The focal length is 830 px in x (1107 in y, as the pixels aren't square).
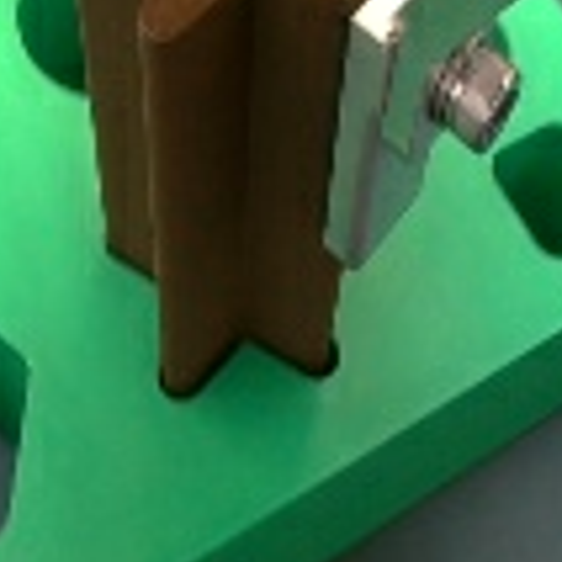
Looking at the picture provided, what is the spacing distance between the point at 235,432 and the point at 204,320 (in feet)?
0.07

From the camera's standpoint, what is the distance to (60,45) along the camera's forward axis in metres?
0.25

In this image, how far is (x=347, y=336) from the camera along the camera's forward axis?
0.600ft

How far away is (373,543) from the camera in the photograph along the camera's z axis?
0.706ft

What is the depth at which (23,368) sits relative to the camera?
17.5 centimetres

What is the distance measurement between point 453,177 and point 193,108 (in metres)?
0.10

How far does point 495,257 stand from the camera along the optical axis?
0.20 meters

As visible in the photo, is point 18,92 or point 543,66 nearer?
point 18,92

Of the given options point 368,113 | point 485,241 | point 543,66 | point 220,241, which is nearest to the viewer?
point 368,113

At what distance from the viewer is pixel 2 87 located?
202mm

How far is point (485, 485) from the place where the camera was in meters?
0.23

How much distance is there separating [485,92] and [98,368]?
0.309 ft

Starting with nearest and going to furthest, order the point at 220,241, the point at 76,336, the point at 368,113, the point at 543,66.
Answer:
1. the point at 368,113
2. the point at 220,241
3. the point at 76,336
4. the point at 543,66

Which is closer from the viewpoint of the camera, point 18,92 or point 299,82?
point 299,82

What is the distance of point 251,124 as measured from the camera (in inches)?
5.50

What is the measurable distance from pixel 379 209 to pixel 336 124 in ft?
0.04

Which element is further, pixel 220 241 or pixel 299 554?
pixel 299 554

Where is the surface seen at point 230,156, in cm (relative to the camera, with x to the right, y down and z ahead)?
(-0.9, -1.6, 14.0)

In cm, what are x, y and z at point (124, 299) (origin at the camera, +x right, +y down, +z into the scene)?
(-3.5, 0.3, 18.0)

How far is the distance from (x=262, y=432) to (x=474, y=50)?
0.08m

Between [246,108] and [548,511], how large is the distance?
0.13 m

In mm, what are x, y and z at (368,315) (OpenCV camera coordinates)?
(19, 6, 186)

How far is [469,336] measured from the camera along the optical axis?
0.19 m
